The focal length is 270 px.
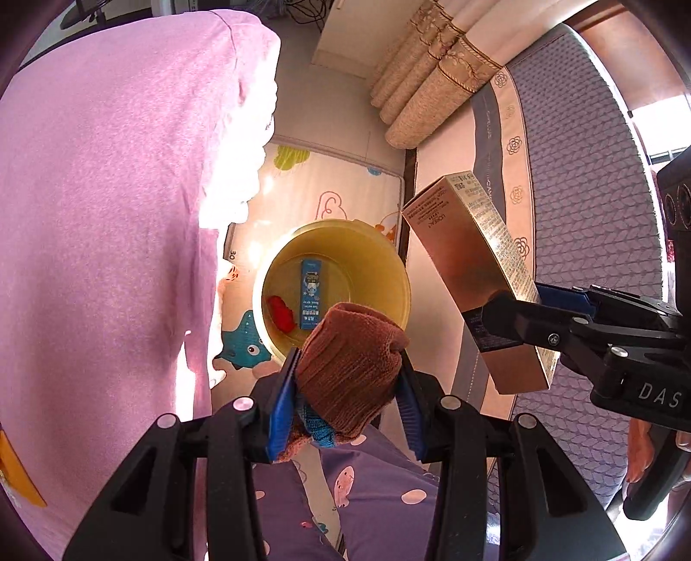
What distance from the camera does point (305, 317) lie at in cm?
65.7

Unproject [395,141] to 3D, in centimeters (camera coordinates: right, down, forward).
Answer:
(14.6, -44.4, 70.6)

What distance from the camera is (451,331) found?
1.654 feet

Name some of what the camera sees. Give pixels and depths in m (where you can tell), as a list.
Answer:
- gold carton [470,268]: 0.117 m
- red wrapper [280,313]: 0.648 m
- pink bed [108,216]
- brown knitted sock [350,367]: 0.093 m
- blue box [312,294]: 0.666 m
- yellow basin [391,268]: 0.507 m

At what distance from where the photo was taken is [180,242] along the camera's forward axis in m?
0.20

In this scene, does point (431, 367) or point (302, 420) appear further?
point (431, 367)

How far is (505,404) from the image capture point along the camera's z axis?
1.024 ft

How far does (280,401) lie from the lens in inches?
3.25

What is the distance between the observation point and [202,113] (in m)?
0.17

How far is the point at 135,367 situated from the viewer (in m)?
0.16

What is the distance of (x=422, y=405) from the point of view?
0.255ft

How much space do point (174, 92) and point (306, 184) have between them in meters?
0.58

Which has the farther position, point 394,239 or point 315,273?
point 394,239

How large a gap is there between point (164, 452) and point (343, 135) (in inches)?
35.29

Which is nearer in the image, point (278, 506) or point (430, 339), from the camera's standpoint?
point (278, 506)

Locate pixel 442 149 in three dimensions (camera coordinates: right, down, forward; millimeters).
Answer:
(257, -377, 618)

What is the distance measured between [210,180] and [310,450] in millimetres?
737

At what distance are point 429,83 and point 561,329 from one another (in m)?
0.65
